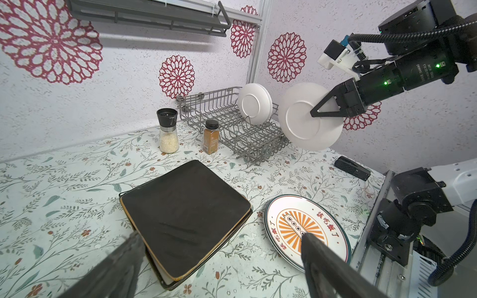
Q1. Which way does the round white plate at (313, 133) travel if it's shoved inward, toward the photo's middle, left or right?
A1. Left.

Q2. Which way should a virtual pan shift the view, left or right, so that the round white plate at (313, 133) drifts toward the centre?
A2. Right.

